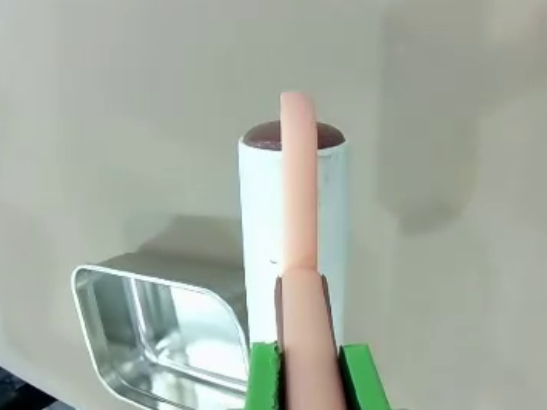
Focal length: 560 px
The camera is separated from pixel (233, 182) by 388 mm.
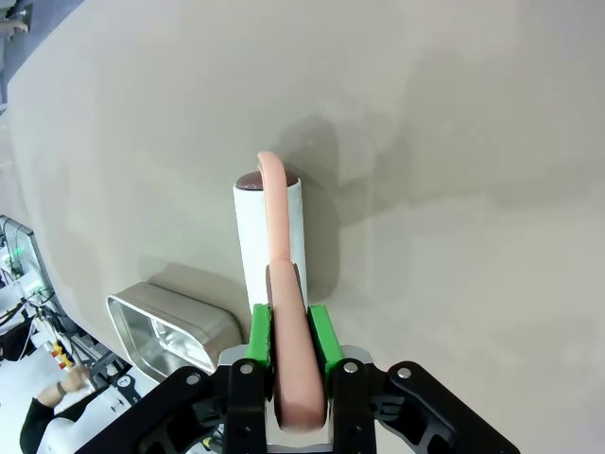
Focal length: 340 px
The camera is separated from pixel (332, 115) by 206 mm.
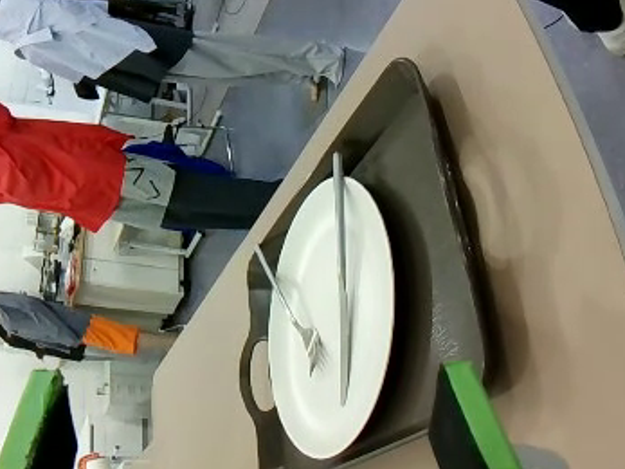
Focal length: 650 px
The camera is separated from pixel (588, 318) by 343 mm.
